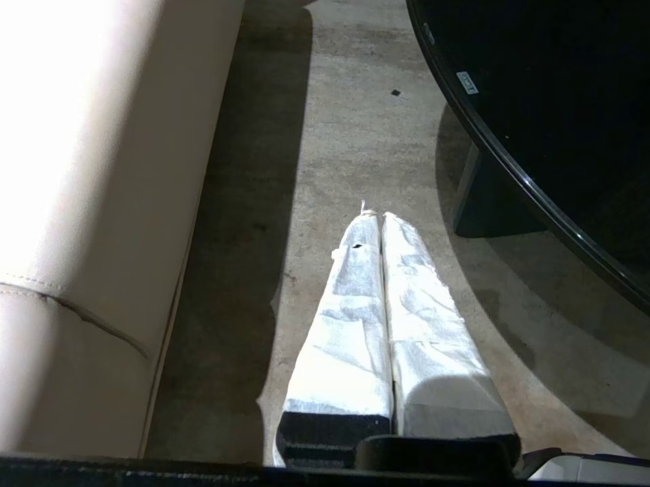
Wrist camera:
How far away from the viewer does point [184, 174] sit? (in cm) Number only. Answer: 53.8
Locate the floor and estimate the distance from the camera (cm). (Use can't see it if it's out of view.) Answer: [350, 136], 88.5cm
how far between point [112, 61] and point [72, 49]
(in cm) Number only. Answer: 3.3
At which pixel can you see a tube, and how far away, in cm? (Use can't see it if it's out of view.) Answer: can't see it
